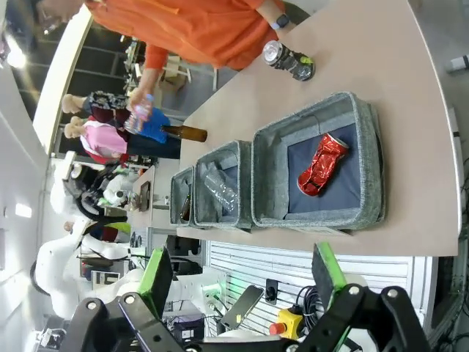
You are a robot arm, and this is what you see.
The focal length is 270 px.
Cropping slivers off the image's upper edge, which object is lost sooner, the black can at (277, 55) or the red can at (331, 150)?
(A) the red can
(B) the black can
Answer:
B
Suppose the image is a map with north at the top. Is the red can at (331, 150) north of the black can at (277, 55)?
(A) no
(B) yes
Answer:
A
